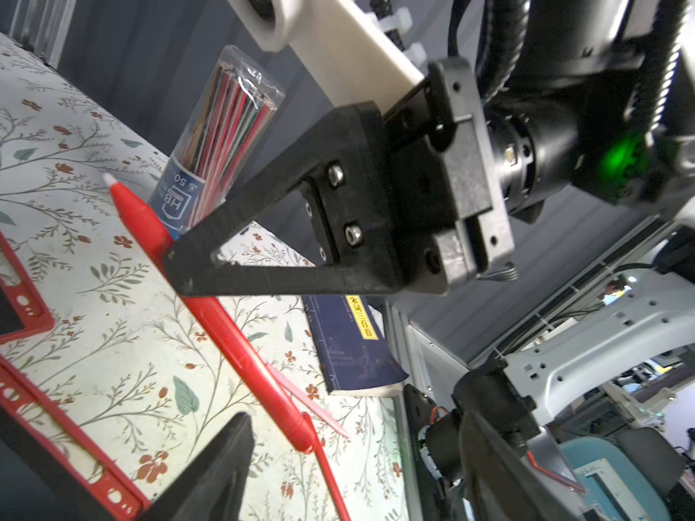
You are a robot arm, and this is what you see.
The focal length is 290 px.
Query: What left-right and up-down translation of the end effector aligns it with the red stylus located at (138, 218), leaving depth alone? Answer in a sentence.
Result: The horizontal and vertical correction to target the red stylus located at (138, 218) is 2.6 inches left and 2.3 inches up.
Query: I want to know the distance between the gripper fingertips and the floral table cover located at (127, 362). Answer in a sentence.
Result: Distance from the claw tips to the floral table cover located at (127, 362) is estimated at 8.7 inches.
